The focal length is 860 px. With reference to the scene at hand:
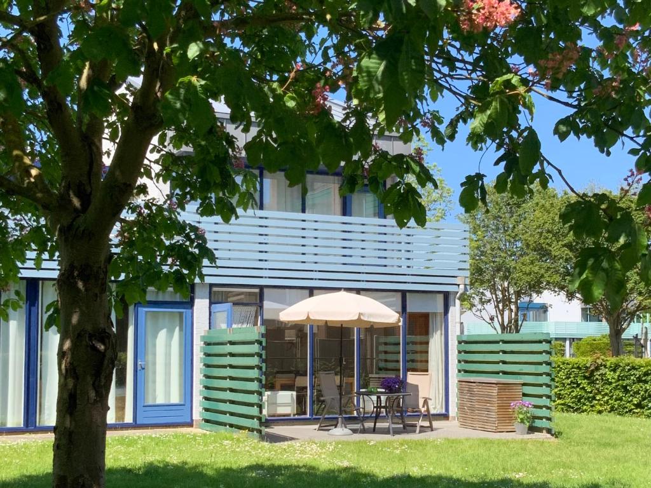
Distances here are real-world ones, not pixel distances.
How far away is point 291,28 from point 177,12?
2.58 metres

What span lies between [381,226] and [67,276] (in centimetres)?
1323

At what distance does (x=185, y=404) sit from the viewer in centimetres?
1647

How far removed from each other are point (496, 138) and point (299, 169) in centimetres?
98

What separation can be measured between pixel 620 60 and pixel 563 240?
29.7 meters

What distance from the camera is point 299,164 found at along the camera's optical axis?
3.92 m

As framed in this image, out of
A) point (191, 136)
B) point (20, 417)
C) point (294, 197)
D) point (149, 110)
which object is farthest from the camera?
point (294, 197)

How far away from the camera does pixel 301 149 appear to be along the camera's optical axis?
12.9ft

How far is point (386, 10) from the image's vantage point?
2811 millimetres

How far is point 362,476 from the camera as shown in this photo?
10297mm

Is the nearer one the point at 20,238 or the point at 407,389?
the point at 20,238

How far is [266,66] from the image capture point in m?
5.63

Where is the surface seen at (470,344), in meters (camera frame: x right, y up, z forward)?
(2.95, -2.06, 17.61)

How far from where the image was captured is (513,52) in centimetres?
540

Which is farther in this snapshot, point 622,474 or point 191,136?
point 622,474

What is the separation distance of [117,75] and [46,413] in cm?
1307

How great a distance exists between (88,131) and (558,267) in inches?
1268

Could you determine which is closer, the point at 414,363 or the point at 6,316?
the point at 6,316

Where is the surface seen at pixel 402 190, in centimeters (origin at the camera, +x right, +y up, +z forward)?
(43, 30, 486)

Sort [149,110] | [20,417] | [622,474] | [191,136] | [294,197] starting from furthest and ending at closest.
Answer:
1. [294,197]
2. [20,417]
3. [622,474]
4. [191,136]
5. [149,110]

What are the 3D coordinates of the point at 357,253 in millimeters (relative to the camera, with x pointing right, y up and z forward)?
(675, -207, 18125)

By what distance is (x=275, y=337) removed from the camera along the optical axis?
1734 cm

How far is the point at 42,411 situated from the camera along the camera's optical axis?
1548 cm
